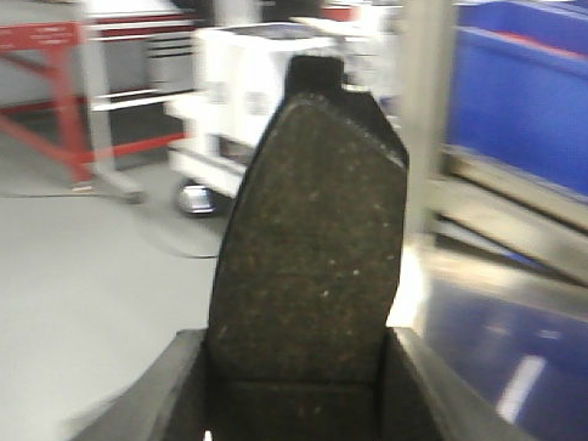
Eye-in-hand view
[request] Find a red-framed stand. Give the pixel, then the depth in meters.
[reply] (41, 34), 2.62 metres
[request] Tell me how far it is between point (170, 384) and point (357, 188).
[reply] I get 0.05 metres.
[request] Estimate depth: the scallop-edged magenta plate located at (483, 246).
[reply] No scallop-edged magenta plate in view, so I can't say.
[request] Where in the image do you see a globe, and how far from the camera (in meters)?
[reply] This image doesn't seem to have a globe in it.
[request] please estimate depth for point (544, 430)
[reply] Looks like 0.47 metres.
